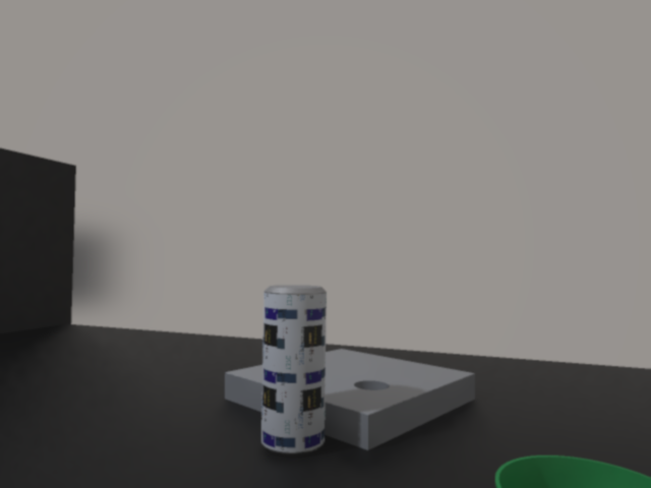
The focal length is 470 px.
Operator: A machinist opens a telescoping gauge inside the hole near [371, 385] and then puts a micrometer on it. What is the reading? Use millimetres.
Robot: About 36 mm.
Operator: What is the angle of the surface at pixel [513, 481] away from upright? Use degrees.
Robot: About 9 degrees.
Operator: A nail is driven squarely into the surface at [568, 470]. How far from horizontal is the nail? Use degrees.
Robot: About 8 degrees.
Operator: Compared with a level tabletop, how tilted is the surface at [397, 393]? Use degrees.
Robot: About 0 degrees.
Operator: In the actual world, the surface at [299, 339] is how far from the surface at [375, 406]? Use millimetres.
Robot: About 101 mm.
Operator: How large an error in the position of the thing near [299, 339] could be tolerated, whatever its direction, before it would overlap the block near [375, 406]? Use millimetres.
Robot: About 10 mm.
